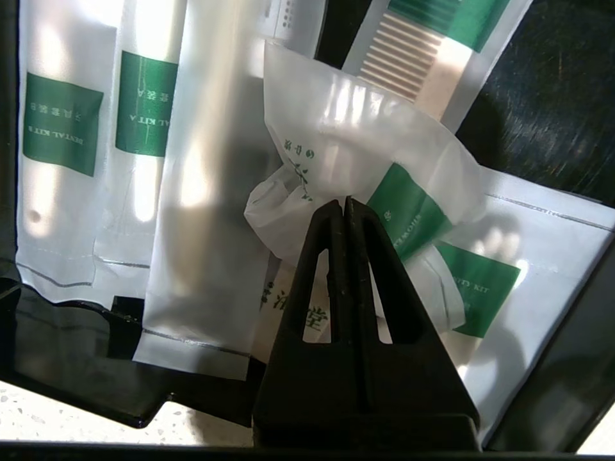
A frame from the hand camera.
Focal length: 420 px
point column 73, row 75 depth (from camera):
12.9 cm
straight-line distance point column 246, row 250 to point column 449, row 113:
7.9 cm
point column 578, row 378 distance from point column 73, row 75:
18.1 cm
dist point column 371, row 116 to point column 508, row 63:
4.2 cm
